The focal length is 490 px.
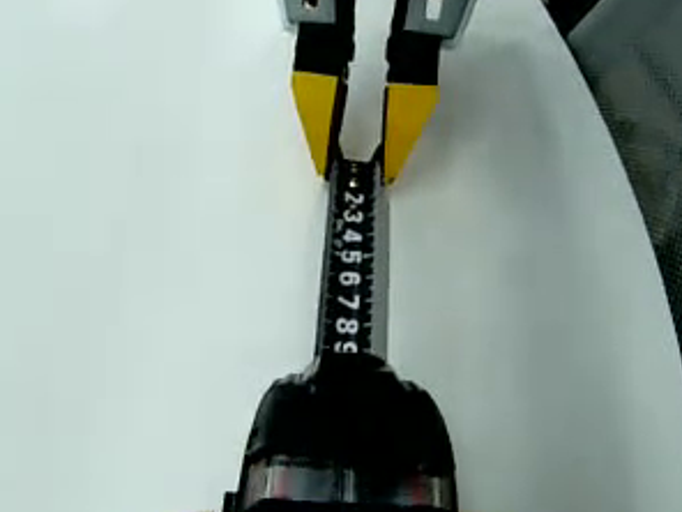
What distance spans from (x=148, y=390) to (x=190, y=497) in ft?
0.14

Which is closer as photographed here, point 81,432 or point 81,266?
point 81,432

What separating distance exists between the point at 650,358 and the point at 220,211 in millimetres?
208

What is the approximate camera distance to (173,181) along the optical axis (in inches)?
9.05

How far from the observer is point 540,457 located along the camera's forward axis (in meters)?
0.16

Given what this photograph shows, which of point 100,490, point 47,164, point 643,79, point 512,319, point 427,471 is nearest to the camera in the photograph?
point 427,471

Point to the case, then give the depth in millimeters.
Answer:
(344,506), 75 millimeters

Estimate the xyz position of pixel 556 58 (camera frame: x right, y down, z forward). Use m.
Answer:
(0.152, -0.143, 0.306)

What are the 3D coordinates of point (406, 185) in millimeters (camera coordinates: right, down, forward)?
(31, -34, 230)

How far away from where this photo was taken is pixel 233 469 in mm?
158

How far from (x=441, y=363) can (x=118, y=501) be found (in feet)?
0.44

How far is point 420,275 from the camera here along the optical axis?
8.01 inches

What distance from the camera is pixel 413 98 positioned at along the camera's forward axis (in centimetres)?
20.1

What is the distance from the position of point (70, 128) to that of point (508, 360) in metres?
0.27

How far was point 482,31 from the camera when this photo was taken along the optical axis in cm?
31.7

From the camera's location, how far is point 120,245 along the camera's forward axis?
0.685 feet

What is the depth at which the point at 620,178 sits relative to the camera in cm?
24.2

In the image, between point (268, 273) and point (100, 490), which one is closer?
point (100, 490)
